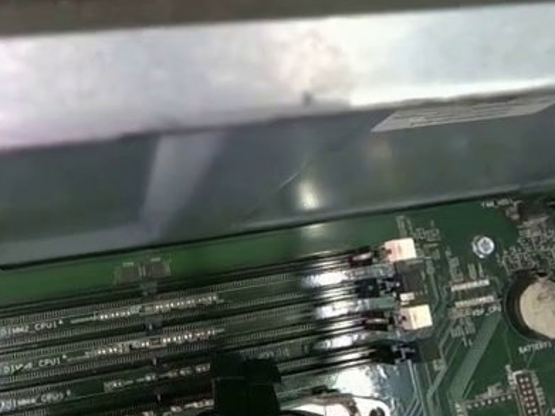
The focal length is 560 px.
Q: Looking at this photo, what's the depth of the spot at pixel (0, 362)?
A: Estimated at 0.160 m.
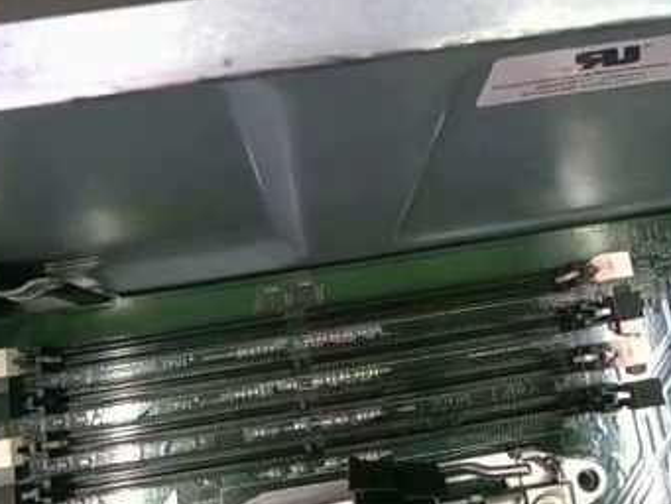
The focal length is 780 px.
Q: Looking at this photo, what's the depth of the spot at pixel (193, 239)?
A: Estimated at 0.166 m.
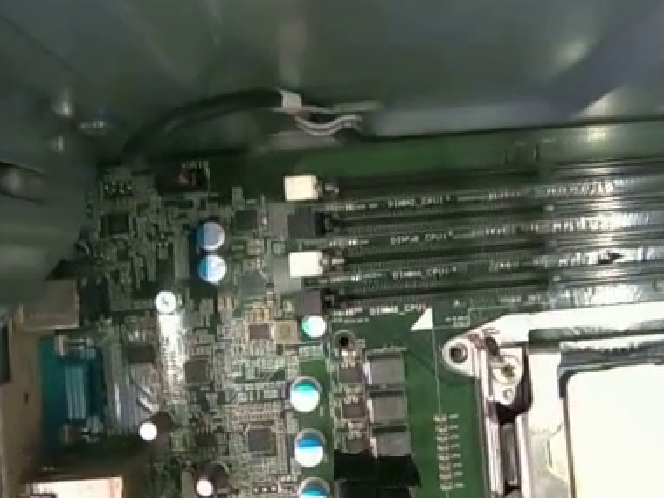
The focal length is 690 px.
Q: Looking at this photo, what's the depth of the spot at pixel (219, 214)?
A: Estimated at 0.204 m.
